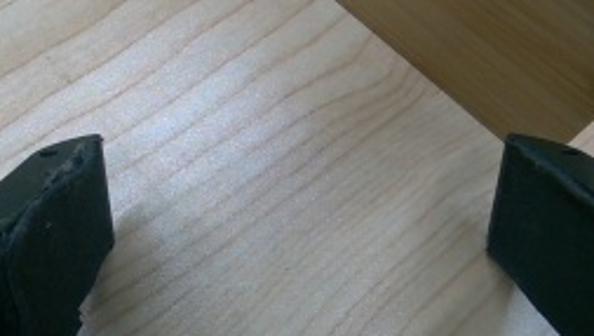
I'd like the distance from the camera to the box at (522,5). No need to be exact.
Maybe 9 cm.
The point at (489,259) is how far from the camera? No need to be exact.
10 cm, roughly.
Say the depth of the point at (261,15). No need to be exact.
Looks like 13 cm.
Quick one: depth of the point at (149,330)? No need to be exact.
9 cm.
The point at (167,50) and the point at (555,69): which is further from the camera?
The point at (167,50), I'd say.
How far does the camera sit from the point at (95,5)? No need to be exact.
12 cm.
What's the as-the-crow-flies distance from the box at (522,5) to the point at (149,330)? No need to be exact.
Roughly 9 cm in a straight line.
